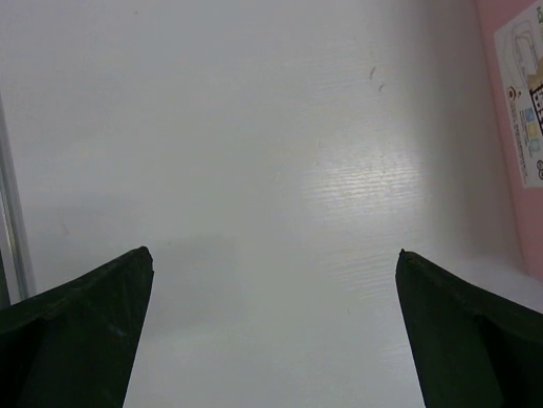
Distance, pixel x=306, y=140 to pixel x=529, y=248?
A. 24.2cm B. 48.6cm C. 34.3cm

A. 24.2cm

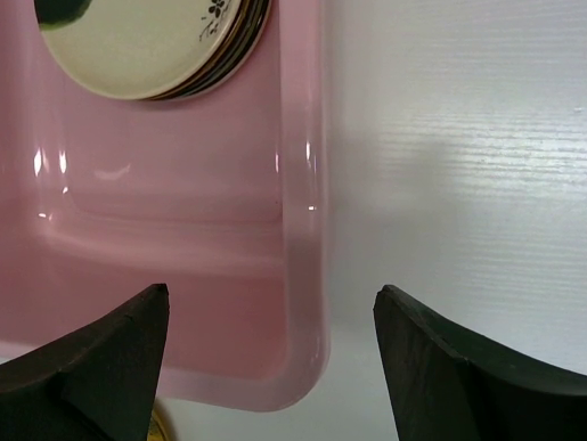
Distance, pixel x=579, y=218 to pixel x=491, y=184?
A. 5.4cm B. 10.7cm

A. 5.4cm

